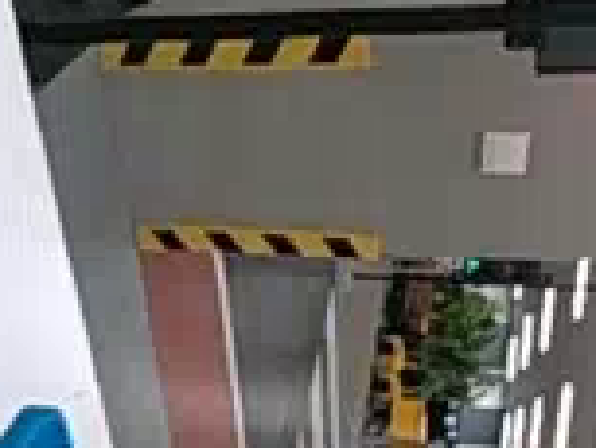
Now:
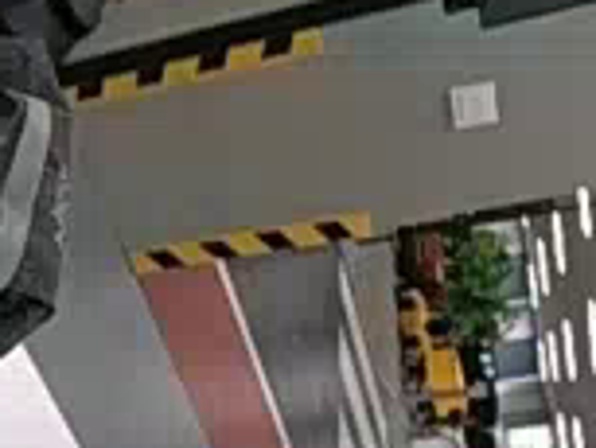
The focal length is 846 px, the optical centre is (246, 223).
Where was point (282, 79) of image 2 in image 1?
[326, 85]
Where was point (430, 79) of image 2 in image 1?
[469, 116]
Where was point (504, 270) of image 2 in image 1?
[487, 337]
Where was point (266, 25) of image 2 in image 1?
[329, 21]
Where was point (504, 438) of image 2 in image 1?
out of view
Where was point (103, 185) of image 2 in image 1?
[125, 154]
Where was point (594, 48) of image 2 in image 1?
out of view
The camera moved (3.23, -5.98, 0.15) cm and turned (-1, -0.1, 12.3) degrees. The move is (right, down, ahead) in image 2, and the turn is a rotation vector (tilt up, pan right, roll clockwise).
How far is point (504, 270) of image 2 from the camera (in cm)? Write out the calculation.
Same point in image 1: (487, 337)
Lens distortion: small
With the camera's turn undone = (487, 337) rotated by (1, 0.1, -12.3) degrees = (505, 268)
Parallax in y = 268 - 270 = -2 px, too small to triangulate
Depth by eye ≈ 1047.2 cm
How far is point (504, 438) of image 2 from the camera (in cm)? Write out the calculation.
Same point in image 1: out of view, so can't triangulate
Depth by eye ≈ 1035.4 cm
